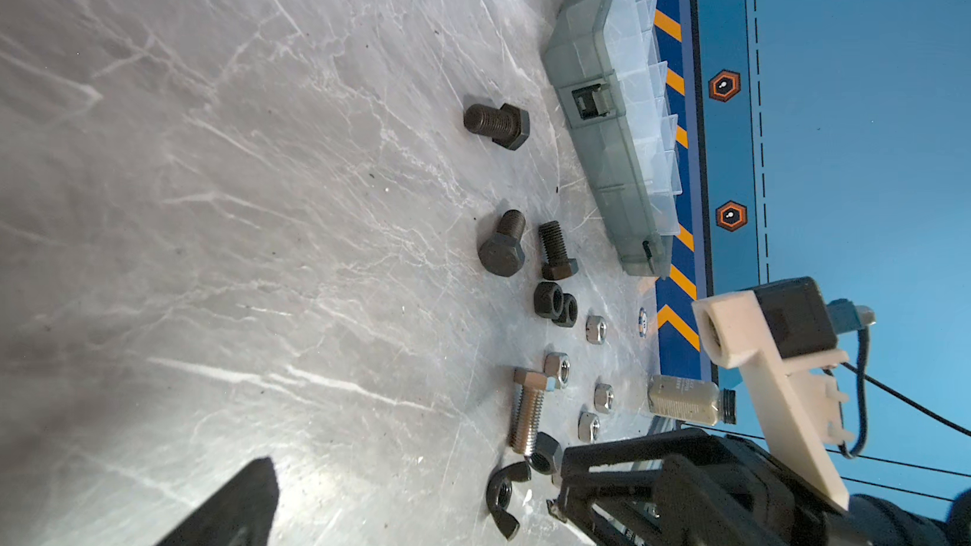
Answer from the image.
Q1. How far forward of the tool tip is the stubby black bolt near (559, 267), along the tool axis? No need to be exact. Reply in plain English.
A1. Approx. 8 in.

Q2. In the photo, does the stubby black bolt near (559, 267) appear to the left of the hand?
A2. nope

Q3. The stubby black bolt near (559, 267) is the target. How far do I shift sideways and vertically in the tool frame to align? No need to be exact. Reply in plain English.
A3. Move the gripper 3 in right and 2 in down.

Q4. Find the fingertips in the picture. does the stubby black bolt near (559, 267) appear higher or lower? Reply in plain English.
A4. In the picture, the stubby black bolt near (559, 267) appears higher than the fingertips.

